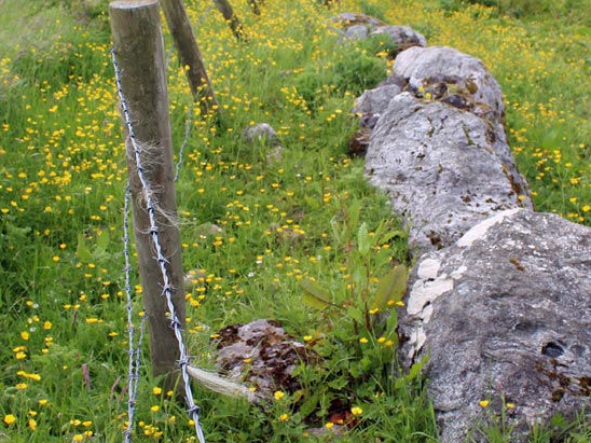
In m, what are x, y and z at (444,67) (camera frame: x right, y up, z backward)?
(1.43, 1.48, -7.29)

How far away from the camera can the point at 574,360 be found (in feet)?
11.0

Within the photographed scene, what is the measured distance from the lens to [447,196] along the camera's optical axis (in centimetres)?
543

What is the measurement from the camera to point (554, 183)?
6.91 metres

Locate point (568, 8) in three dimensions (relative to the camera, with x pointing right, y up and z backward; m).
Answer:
(5.70, 4.45, -15.70)

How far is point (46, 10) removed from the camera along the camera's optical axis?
10277mm

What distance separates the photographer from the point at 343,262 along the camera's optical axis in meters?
4.89

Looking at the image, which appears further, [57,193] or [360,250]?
[57,193]

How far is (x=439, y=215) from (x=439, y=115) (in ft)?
4.14

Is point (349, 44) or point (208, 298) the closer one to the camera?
point (208, 298)

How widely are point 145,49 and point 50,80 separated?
17.7 ft

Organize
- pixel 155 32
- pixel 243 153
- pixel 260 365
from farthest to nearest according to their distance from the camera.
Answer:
pixel 243 153
pixel 260 365
pixel 155 32

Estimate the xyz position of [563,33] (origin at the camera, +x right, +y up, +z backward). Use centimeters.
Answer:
(489, 343, -1379)

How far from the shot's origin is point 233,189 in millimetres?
6054

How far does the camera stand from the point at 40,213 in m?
5.33

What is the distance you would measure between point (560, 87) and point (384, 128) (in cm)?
459

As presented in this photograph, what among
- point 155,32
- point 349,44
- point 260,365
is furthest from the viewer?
point 349,44

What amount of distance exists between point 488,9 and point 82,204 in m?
11.6

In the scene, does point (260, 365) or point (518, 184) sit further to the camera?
point (518, 184)

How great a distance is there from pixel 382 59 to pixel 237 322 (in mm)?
5246

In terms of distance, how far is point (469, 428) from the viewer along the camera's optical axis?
3.22 meters

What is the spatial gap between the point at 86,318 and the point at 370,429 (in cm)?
162

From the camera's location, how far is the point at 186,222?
5.44 m
